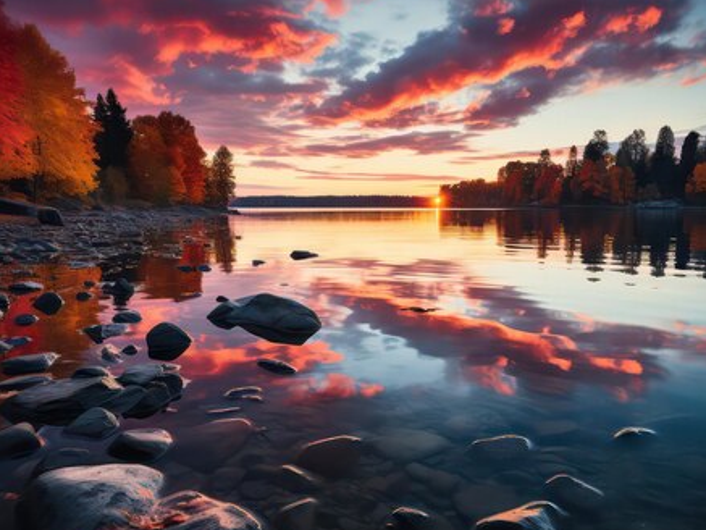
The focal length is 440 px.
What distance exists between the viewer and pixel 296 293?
386 inches

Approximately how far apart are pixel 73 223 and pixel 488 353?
101 feet

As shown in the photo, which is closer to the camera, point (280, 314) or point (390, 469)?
point (390, 469)

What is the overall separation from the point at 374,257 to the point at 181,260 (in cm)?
693

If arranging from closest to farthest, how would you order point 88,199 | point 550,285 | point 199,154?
1. point 550,285
2. point 88,199
3. point 199,154

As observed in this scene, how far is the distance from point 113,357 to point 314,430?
3058mm

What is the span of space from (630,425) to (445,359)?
2.11 m

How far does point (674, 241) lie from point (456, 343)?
22.0 metres

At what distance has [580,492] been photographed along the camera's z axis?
2687mm

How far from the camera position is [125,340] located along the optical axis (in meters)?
6.18

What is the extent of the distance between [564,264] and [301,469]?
13098 mm

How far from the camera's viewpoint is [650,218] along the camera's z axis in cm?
4907

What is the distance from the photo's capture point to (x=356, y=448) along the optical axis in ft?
10.9

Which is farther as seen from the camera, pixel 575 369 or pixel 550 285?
pixel 550 285

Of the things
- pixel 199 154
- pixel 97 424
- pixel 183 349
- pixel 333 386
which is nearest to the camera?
pixel 97 424

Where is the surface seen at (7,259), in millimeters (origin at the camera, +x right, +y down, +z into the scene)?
(-10351, -156, 13757)

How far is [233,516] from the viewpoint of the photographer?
241 cm

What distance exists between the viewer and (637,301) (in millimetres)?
8254

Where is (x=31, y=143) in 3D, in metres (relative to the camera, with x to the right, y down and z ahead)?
(-21.70, -8.24, 31.03)

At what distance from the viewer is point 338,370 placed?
197 inches

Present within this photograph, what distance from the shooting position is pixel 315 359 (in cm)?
542

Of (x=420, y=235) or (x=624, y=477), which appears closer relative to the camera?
(x=624, y=477)

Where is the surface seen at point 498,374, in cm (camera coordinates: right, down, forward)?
(161, 120, 473)
